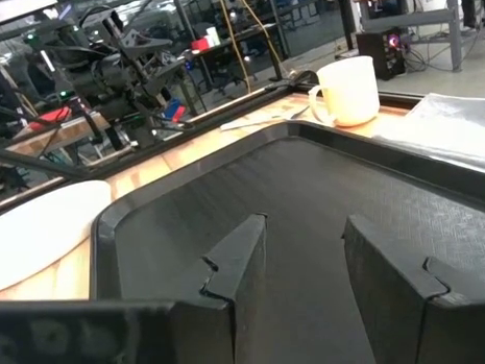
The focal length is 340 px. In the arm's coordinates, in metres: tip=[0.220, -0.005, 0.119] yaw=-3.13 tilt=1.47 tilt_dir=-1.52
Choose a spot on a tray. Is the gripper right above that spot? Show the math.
Tray: pixel (344, 207)
Going straight down, the gripper lands: below the picture
Error right in the picture ≈ 0.010 m
Error up in the picture ≈ 0.214 m
Picture right, in the arm's axes = (cos(yaw), sin(yaw)) = (cos(-3.13), sin(-3.13)) = (-1.000, -0.012)
Picture up, in the arm's axes = (-sin(yaw), cos(yaw)) = (0.012, -1.000)
Move = error right × picture right + error up × picture up = 0.010 × (-1.000, -0.012) + 0.214 × (0.012, -1.000) = (-0.007, -0.214) m
Goal = tip + move = (0.220, -0.005) + (-0.007, -0.214) = (0.213, -0.219) m
Length of the move = √((-0.007)² + (-0.214)²) = 0.214 m
Lined up (within 0.02 m)? 0.214 ≥ 0.02, so no
